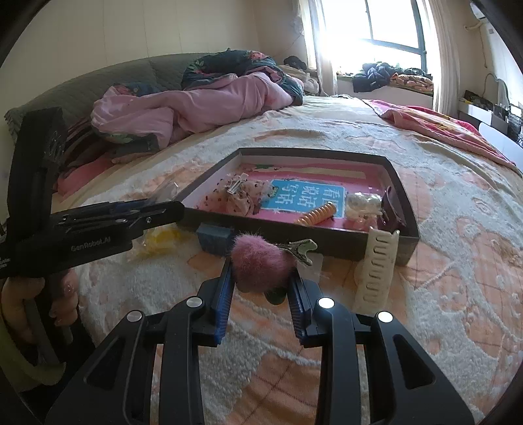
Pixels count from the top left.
In the actual world, the dark shallow box @ 347,244 is how far from the pink pompom @ 262,267?
A) 11.2 cm B) 37.6 cm C) 69.0 cm D) 20.5 cm
A

Does the pink pompom @ 262,267 surpass 1 cm in width?
A) Yes B) No
A

Estimate the camera's range to the patterned bedspread @ 262,371.
A) 7.9 cm B) 11.3 cm
B

closer to camera: the pink pompom @ 262,267 or the dark shallow box @ 347,244?
A) the pink pompom B) the dark shallow box
A

